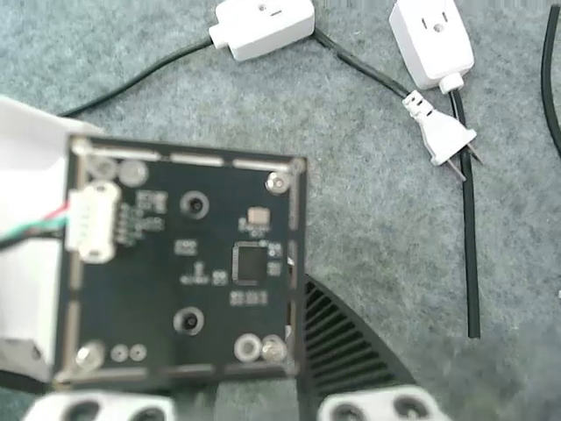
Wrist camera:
the surface at (441, 190) z-depth = 22 cm
the surface at (306, 148) distance from viewpoint = 22 cm
the surface at (512, 263) depth = 21 cm
the surface at (460, 164) depth = 22 cm
the surface at (306, 148) ↔ the surface at (441, 190) distance = 8 cm
true distance the surface at (235, 123) to the surface at (512, 263) = 17 cm
the surface at (490, 277) range from camera = 21 cm
